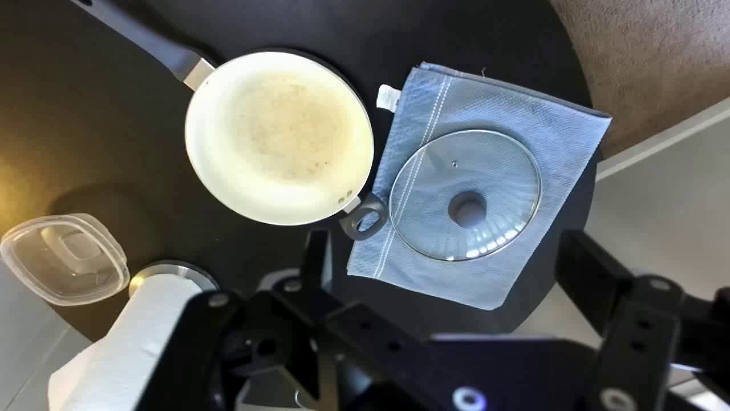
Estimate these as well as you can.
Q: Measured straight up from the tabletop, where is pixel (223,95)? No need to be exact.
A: It's 0.02 meters up.
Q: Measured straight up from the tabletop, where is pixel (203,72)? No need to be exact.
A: Its height is 0.05 meters.
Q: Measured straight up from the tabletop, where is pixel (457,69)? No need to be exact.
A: Its height is 0.00 meters.
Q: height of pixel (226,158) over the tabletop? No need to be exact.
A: Its height is 0.02 meters.
